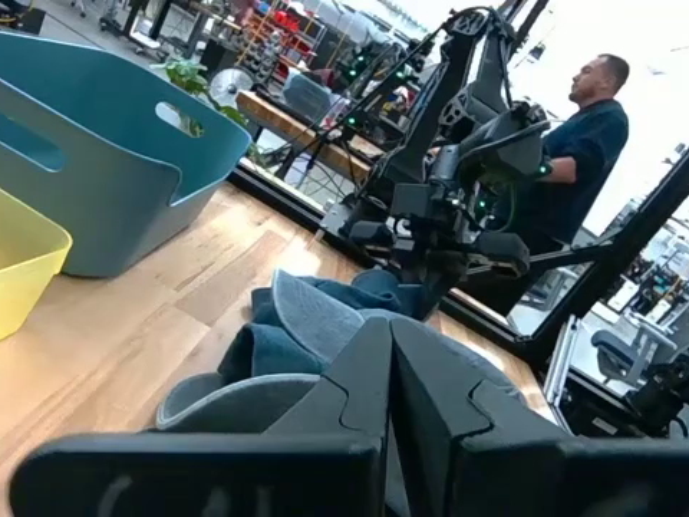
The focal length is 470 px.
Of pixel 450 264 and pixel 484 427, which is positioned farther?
pixel 450 264

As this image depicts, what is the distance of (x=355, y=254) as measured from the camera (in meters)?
0.680

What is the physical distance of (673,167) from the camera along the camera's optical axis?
2.239ft

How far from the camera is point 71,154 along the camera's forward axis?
1.051 feet

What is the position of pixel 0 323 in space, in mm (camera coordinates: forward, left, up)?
(261, 193, -37)

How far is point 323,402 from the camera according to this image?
6.6cm

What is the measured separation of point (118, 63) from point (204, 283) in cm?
29.4

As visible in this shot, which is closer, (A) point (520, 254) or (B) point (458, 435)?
(B) point (458, 435)

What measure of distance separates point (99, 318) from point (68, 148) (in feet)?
0.384

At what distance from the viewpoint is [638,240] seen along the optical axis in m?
0.712

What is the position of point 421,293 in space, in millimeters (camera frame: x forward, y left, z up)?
(479, -79, -36)

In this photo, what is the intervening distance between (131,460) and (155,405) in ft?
0.904

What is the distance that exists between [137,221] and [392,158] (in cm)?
42.4

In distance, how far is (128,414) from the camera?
0.267m

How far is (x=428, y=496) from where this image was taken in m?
0.072

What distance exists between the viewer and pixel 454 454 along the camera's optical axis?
0.061 m

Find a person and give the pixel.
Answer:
(584, 129)

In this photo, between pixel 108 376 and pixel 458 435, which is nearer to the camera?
pixel 458 435
